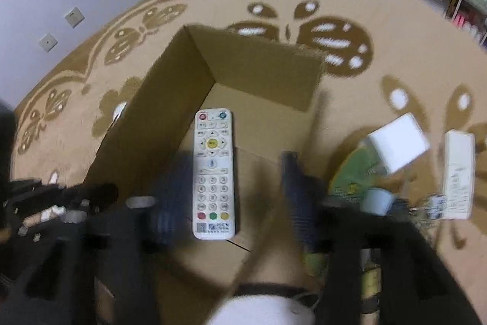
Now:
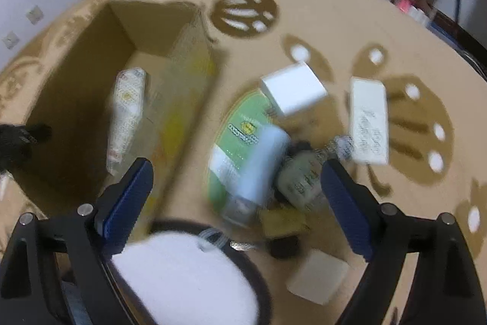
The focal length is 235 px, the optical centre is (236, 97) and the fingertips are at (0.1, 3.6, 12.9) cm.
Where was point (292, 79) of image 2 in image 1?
[399, 134]
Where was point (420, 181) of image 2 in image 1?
out of view
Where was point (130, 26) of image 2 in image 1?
[210, 54]
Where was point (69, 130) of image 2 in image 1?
[134, 183]
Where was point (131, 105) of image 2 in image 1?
[219, 156]
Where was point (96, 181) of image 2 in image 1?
[175, 246]
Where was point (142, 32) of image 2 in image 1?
[226, 63]
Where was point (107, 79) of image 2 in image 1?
[181, 118]
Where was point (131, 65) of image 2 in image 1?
[212, 103]
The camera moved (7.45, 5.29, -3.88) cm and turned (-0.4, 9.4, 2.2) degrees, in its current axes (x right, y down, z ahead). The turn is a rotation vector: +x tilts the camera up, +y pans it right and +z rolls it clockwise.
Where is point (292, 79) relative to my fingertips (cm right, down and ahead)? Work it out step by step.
Same point in image 1: (399, 134)
Lens distortion: too large to triangulate
Depth by eye ~ 26.8 cm
Right of the camera = (x - centre x) * depth / focal length = (292 - 236) * 26.8 / 235 = 6.4 cm
Down from the camera = (y - centre y) * depth / focal length = (79 - 97) * 26.8 / 235 = -2.1 cm
Offset = (right, down, depth) - fingertips = (6.4, -2.1, 26.8) - (0.1, 3.6, 12.9) = (6.3, -5.7, 13.9) cm
Between the fingers? no
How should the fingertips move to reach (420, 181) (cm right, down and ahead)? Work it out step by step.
Same point in image 1: out of view, so can't triangulate
Depth by eye ~ 20.2 cm
Right of the camera ~ 22.0 cm
Down from the camera ~ 10.1 cm
Offset = (right, down, depth) - fingertips = (22.0, 10.1, 20.2) - (0.1, 3.6, 12.9) = (21.9, 6.5, 7.3) cm
Between the fingers? no
